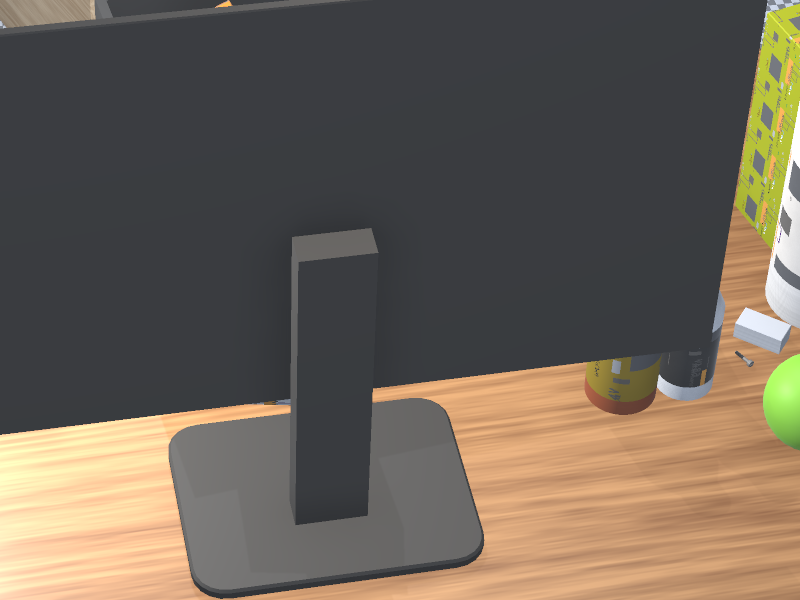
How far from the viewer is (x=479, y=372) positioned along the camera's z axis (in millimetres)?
1924

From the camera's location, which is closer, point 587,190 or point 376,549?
point 587,190

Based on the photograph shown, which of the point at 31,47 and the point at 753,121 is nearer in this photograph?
the point at 31,47

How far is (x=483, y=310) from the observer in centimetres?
187.9

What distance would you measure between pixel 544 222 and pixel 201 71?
29.0 centimetres

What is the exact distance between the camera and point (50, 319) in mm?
1799

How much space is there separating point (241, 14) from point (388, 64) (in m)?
0.109

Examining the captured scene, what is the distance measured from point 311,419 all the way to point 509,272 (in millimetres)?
177

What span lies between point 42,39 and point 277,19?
0.148 m

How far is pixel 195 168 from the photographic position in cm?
173.0

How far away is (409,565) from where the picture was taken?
1936 millimetres

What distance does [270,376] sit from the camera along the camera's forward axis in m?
1.882

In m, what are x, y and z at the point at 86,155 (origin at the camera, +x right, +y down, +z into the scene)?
(-0.203, -0.094, 1.704)

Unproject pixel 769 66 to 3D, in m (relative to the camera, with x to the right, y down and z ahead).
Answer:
(0.298, -0.188, 2.124)

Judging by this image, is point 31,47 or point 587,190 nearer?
point 31,47

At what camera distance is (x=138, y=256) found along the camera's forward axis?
1.775 metres

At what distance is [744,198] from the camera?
7.308 ft
